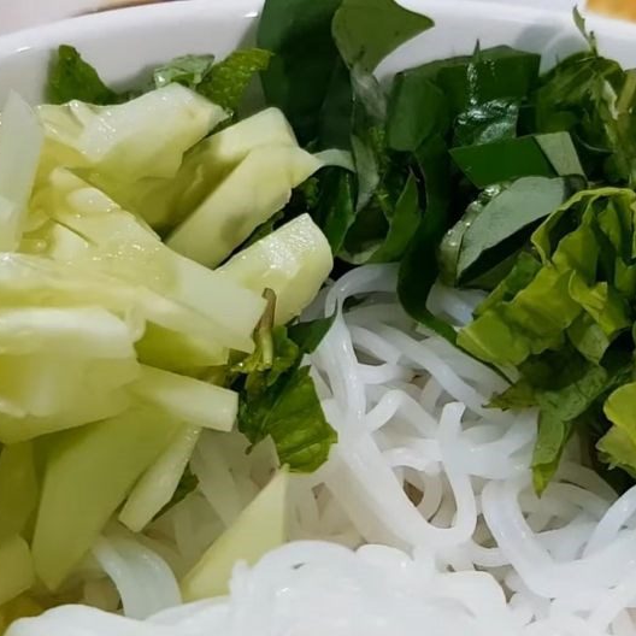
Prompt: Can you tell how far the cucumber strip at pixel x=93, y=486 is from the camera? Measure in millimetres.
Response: 248 mm

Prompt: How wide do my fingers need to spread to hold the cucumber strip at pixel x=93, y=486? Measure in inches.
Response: 0.5 in

